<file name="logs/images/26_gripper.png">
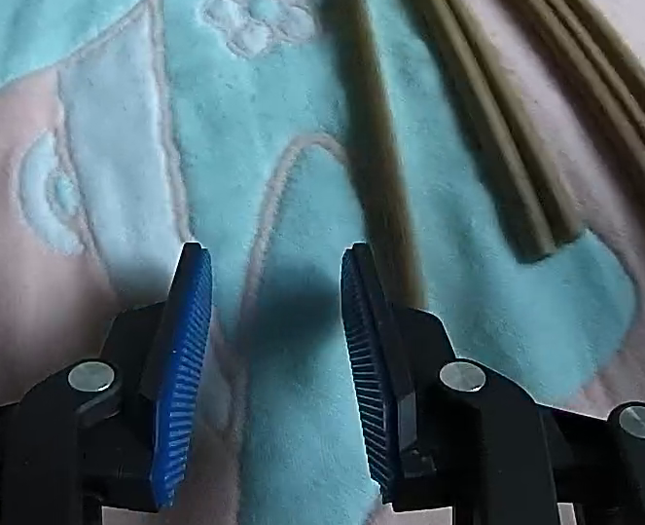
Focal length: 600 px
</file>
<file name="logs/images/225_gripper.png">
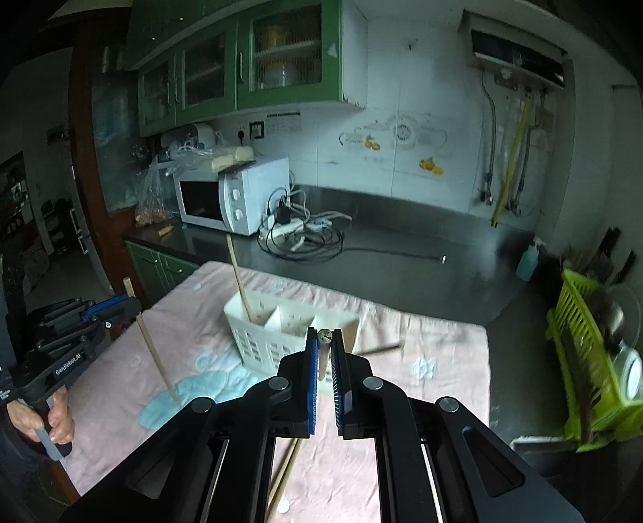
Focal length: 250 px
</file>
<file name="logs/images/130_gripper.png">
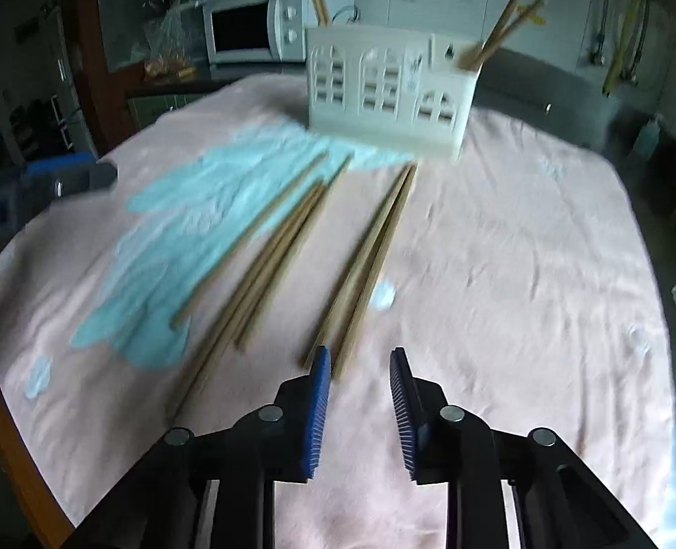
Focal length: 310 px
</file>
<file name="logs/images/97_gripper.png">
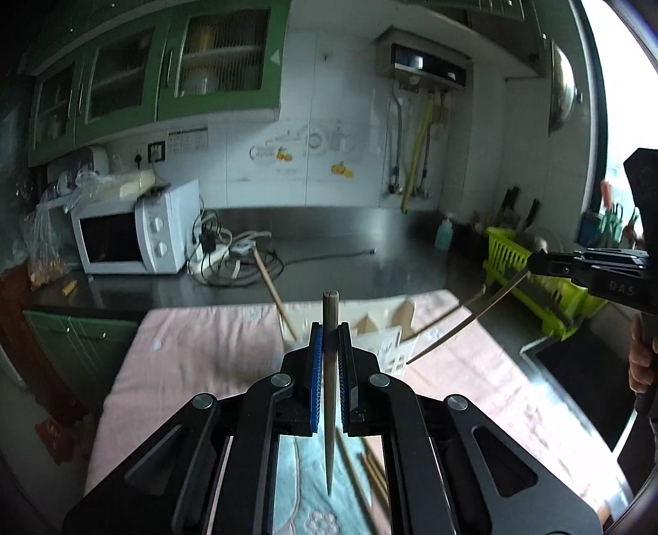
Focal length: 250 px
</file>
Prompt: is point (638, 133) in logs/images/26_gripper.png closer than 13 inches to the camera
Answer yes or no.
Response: yes

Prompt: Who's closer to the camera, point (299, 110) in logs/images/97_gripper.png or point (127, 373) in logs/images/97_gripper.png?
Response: point (127, 373) in logs/images/97_gripper.png

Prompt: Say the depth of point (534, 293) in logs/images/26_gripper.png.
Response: approximately 5.5 inches

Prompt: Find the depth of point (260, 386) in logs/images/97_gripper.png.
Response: approximately 3.0 inches

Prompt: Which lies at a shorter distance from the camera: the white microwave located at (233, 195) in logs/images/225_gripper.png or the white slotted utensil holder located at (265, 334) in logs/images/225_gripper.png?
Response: the white slotted utensil holder

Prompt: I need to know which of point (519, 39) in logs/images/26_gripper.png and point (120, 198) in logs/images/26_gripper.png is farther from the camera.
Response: point (519, 39) in logs/images/26_gripper.png

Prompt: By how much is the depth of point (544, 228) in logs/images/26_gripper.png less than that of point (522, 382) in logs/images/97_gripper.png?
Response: 8.6 inches

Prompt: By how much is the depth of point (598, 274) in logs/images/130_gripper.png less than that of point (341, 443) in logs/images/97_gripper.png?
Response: 3.1 inches

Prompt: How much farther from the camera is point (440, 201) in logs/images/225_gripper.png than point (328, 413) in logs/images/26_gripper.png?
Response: 29.5 inches

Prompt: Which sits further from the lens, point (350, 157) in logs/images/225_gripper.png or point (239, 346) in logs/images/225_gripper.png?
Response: point (350, 157) in logs/images/225_gripper.png

